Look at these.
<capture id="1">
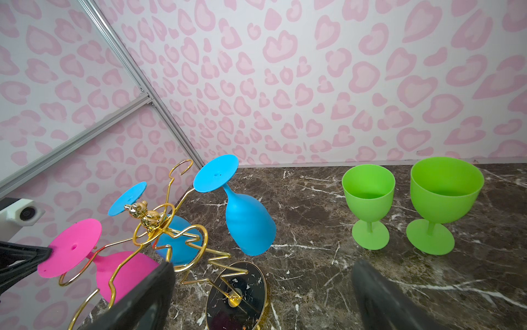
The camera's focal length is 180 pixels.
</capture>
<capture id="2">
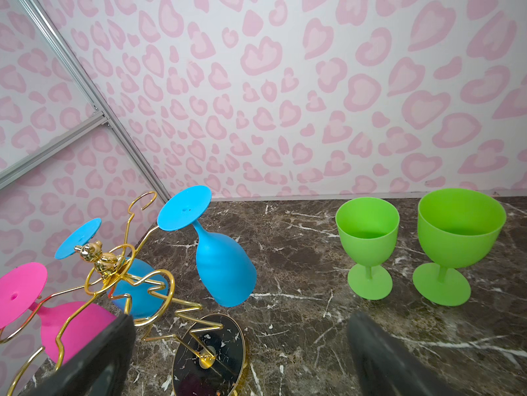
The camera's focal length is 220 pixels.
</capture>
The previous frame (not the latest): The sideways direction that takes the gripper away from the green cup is left.
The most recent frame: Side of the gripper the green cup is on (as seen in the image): right
